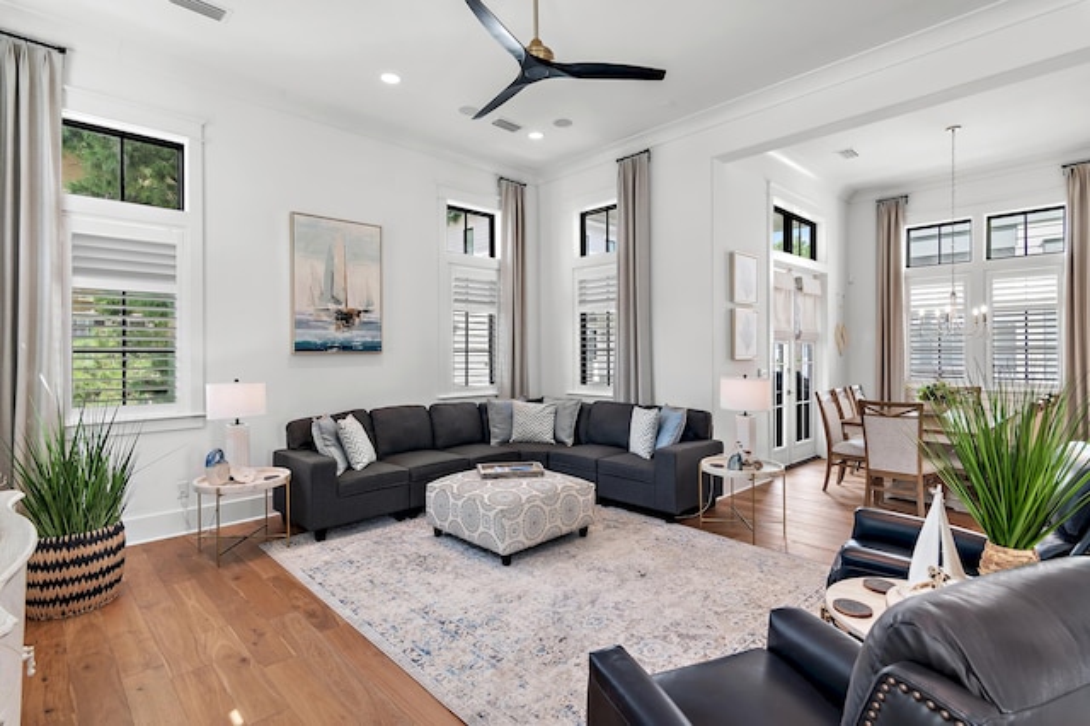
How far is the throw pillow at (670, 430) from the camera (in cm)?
501.2
